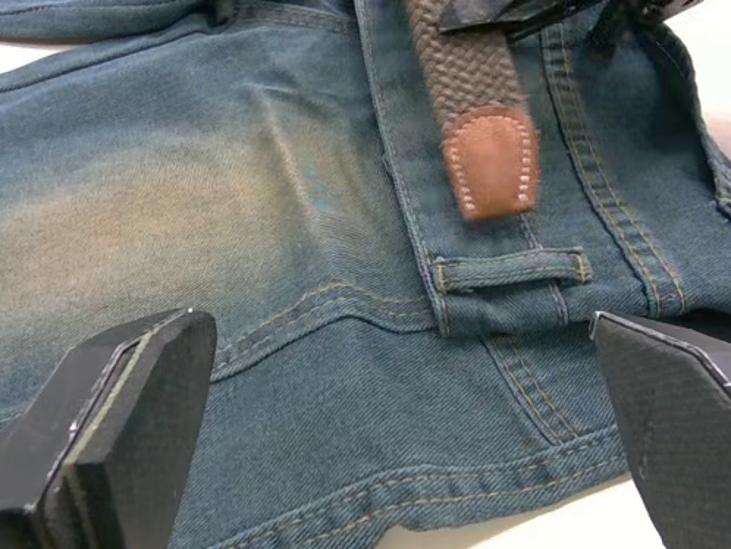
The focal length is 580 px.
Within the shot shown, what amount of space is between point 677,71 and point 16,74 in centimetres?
29.9

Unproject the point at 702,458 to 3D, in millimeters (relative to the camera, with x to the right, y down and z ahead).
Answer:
(42, 23, 69)

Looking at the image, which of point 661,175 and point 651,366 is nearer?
point 651,366

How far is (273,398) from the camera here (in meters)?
0.184

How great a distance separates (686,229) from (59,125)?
0.266m

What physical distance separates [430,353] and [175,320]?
4.74 inches

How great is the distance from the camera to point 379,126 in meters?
0.235

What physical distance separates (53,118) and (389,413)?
0.211 metres

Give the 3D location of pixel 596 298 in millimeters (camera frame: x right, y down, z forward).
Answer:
(75, 8, 184)

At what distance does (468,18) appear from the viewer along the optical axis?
0.198 meters

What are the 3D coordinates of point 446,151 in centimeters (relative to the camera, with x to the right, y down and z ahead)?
(2.8, -4.1, 19.8)

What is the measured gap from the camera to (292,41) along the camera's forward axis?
279 millimetres

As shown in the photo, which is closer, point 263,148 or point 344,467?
point 344,467

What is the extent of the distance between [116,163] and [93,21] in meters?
0.096

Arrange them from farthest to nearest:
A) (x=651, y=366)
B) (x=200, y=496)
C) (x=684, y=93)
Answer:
1. (x=684, y=93)
2. (x=200, y=496)
3. (x=651, y=366)

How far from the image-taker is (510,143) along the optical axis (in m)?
0.192

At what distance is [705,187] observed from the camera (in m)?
0.212

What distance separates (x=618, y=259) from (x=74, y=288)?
0.644ft

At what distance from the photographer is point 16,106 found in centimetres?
27.4

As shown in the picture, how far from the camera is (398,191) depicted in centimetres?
21.6

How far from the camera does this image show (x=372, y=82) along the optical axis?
24.6cm

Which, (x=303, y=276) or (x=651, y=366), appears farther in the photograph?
(x=303, y=276)

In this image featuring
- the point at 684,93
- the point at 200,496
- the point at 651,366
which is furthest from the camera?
the point at 684,93
